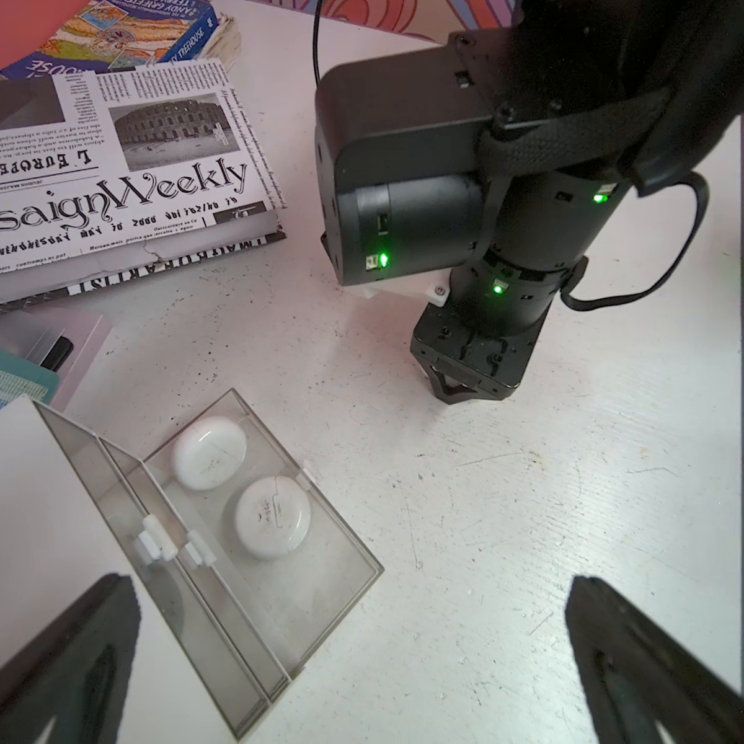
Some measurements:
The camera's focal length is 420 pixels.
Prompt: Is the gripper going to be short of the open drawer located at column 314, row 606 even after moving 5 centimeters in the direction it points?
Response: Yep.

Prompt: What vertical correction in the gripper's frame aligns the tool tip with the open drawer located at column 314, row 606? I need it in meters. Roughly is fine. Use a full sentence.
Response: In the tool frame, the vertical correction needed to align with the open drawer located at column 314, row 606 is 0.17 meters down.

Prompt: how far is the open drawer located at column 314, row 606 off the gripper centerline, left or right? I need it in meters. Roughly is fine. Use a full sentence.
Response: I need to move sideways to line up with the open drawer located at column 314, row 606, and the move is 0.04 meters to the left.

